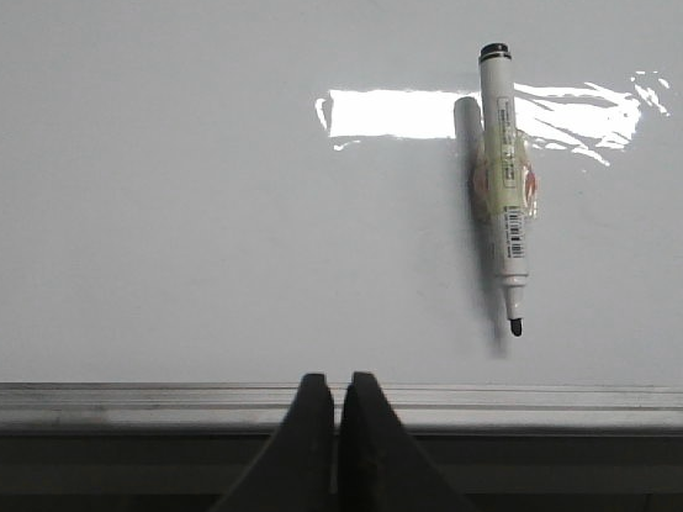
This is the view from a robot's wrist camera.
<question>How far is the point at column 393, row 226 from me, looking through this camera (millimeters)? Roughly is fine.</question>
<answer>294</answer>
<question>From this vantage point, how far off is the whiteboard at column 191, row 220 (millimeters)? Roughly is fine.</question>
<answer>285</answer>
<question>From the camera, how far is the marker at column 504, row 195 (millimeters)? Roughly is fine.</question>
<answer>278</answer>
